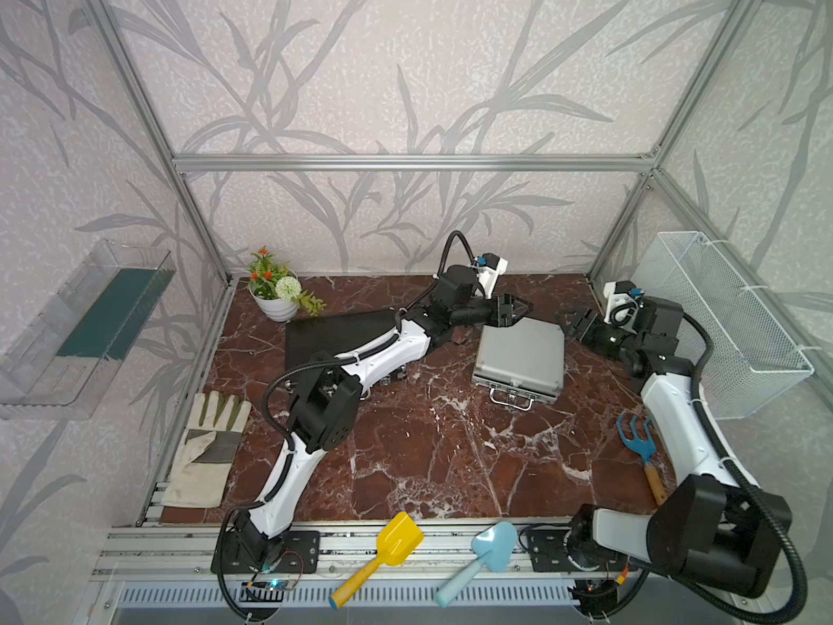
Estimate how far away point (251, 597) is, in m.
0.725
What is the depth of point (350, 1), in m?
0.734
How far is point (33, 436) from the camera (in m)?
0.620
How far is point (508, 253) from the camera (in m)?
1.232
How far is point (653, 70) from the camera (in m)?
0.825
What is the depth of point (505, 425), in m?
0.922
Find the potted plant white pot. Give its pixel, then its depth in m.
(276, 289), 0.994 m
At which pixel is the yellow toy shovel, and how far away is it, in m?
(397, 542), 0.762 m
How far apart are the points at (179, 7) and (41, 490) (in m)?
0.891
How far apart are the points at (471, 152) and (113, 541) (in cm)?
115.7
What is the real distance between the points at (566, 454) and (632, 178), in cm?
72.7
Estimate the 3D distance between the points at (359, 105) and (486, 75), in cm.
28.3
